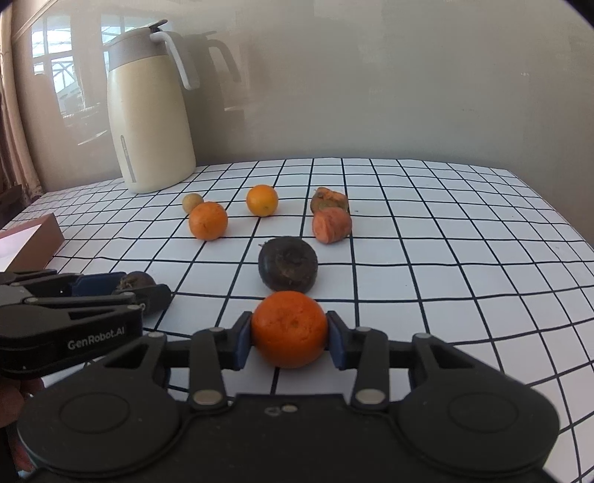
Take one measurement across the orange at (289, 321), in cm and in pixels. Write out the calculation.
True size ≈ 3.7 cm
Edges: (289, 291), (289, 368)
Size in the image = 368 − 291 = 77 px
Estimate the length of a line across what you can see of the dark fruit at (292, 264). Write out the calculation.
True size ≈ 4.1 cm
Edges: (258, 262), (317, 266)
Size in the image = √((317 − 258)² + (266 − 262)²) = 59 px
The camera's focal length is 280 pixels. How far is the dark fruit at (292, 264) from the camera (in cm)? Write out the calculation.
Depth = focal length × true size / size in the image = 280 × 4.1 / 59 = 19.5 cm
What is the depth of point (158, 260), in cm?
24.6
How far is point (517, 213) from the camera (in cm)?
26.4
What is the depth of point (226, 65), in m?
0.386
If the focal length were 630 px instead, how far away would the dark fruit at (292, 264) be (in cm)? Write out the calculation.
Depth = focal length × true size / size in the image = 630 × 4.1 / 59 = 43.8 cm
